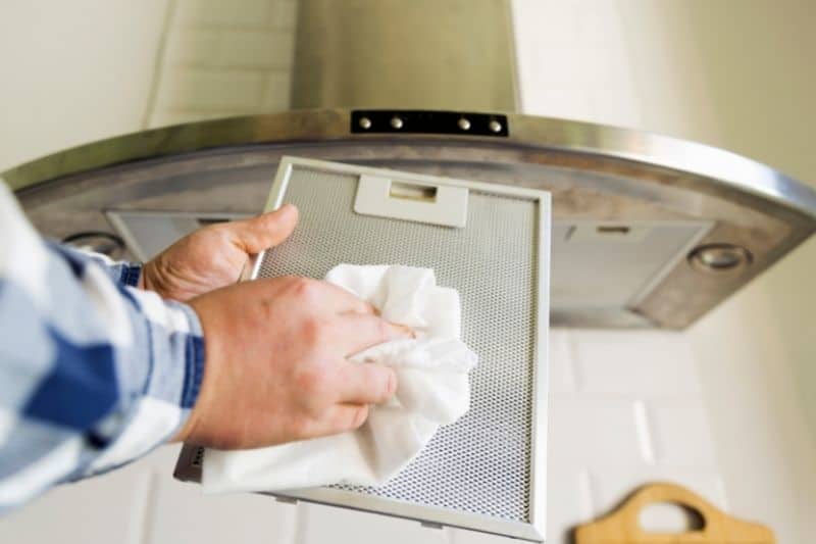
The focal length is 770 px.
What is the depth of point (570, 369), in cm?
99.6
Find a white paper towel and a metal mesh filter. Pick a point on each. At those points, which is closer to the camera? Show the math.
White paper towel: at (386, 424), depth ~ 47.7 cm
Metal mesh filter: at (488, 329), depth ~ 53.4 cm
Compare the depths: 47.7 < 53.4
Closer: white paper towel
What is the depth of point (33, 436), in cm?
36.0
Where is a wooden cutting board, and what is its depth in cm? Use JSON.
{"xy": [681, 497], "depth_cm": 89.5}
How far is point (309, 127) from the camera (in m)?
0.63
